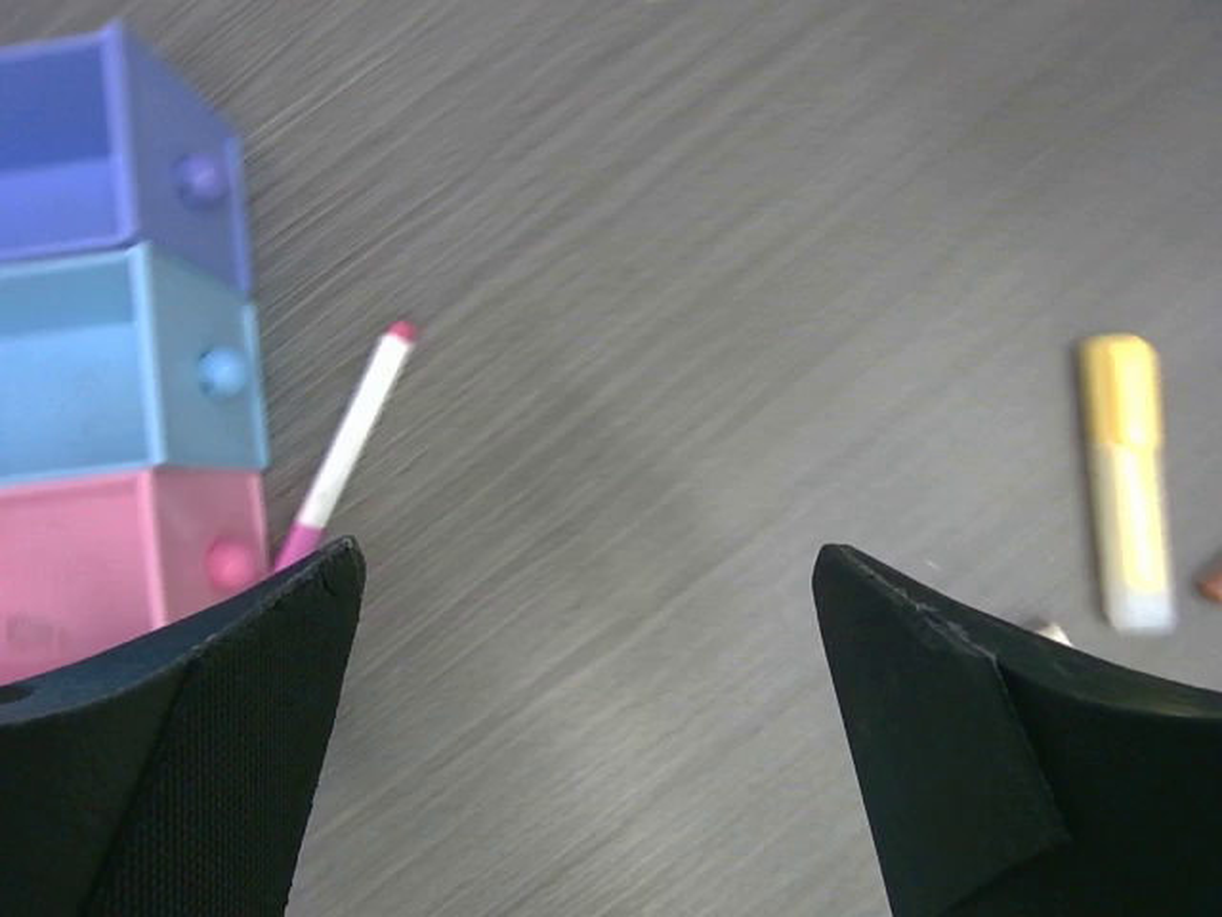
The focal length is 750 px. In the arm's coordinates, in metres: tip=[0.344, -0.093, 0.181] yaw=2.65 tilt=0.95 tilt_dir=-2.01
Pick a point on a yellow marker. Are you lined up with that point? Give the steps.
Yellow marker: pixel (1121, 409)
Spot straight below the gripper: (624, 533)
Gap right in the image ≈ 0.196 m
Gap up in the image ≈ 0.049 m
Image right, in the arm's axes = (cos(yaw), sin(yaw)) = (cos(2.65), sin(2.65)) = (-0.882, 0.472)
Image up, in the arm's axes = (-sin(yaw), cos(yaw)) = (-0.472, -0.882)
Move = gap right · image right + gap up · image up = 0.196 · (-0.882, 0.472) + 0.049 · (-0.472, -0.882) = (-0.196, 0.049) m
Goal = tip + move = (0.344, -0.093) + (-0.196, 0.049) = (0.148, -0.044) m
Length of the move = √((-0.196)² + 0.049²) = 0.202 m
Lined up (within 0.02 m)? 0.202 ≥ 0.02, so no
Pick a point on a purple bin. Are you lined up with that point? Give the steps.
Purple bin: pixel (134, 157)
Spot straight below the gripper: (624, 533)
Gap right in the image ≈ -0.161 m
Gap up in the image ≈ 0.126 m
Image right, in the arm's axes = (cos(yaw), sin(yaw)) = (cos(2.65), sin(2.65)) = (-0.882, 0.472)
Image up, in the arm's axes = (-sin(yaw), cos(yaw)) = (-0.472, -0.882)
Move = gap right · image right + gap up · image up = -0.161 · (-0.882, 0.472) + 0.126 · (-0.472, -0.882) = (0.083, -0.187) m
Goal = tip + move = (0.344, -0.093) + (0.083, -0.187) = (0.427, -0.280) m
Length of the move = √(0.083² + (-0.187)²) = 0.205 m
Lined up (within 0.02 m)? 0.205 ≥ 0.02, so no
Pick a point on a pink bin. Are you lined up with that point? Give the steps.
Pink bin: pixel (107, 554)
Spot straight below the gripper: (624, 533)
Gap right in the image ≈ -0.218 m
Gap up in the image ≈ -0.010 m
Image right, in the arm's axes = (cos(yaw), sin(yaw)) = (cos(2.65), sin(2.65)) = (-0.882, 0.472)
Image up, in the arm's axes = (-sin(yaw), cos(yaw)) = (-0.472, -0.882)
Move = gap right · image right + gap up · image up = -0.218 · (-0.882, 0.472) + (-0.010) · (-0.472, -0.882) = (0.197, -0.094) m
Goal = tip + move = (0.344, -0.093) + (0.197, -0.094) = (0.541, -0.187) m
Length of the move = √(0.197² + (-0.094)²) = 0.218 m
Lined up (within 0.02 m)? 0.218 ≥ 0.02, so no
